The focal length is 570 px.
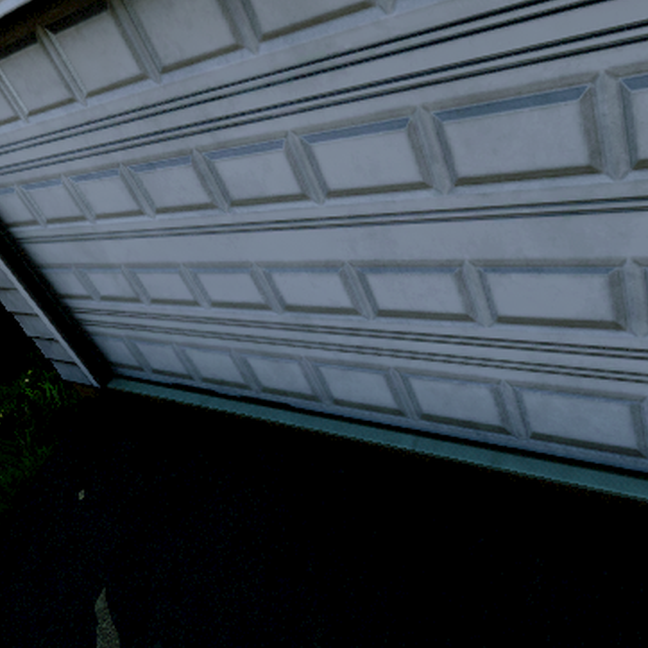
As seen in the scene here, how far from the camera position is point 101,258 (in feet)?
10.7

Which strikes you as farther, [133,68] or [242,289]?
[242,289]

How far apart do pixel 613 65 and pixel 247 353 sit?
2.31 metres

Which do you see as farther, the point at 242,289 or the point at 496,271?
the point at 242,289

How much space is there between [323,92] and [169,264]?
1479mm

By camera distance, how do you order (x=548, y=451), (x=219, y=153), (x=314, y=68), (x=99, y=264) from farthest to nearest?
(x=99, y=264) > (x=548, y=451) > (x=219, y=153) > (x=314, y=68)

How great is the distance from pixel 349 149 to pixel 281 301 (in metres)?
1.00

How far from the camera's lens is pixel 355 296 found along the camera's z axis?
8.26 ft

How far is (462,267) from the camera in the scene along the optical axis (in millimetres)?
2148

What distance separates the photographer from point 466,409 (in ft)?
9.02

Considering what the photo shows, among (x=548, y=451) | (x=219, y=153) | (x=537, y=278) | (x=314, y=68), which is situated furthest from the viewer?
(x=548, y=451)

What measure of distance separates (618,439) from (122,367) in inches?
125

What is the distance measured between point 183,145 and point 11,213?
174 cm

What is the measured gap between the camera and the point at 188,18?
183cm

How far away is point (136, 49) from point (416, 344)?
1678 mm

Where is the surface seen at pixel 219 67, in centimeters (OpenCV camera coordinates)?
(-38, -93, 193)

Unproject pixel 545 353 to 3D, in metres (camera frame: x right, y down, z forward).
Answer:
(0.82, 0.09, 2.29)

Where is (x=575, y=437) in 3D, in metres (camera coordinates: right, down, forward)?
(1.01, 0.44, 2.57)

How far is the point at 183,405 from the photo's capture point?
12.8ft

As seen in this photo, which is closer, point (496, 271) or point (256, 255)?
point (496, 271)

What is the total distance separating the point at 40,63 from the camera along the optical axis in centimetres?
229

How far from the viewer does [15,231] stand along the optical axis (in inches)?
138

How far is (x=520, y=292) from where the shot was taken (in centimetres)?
212
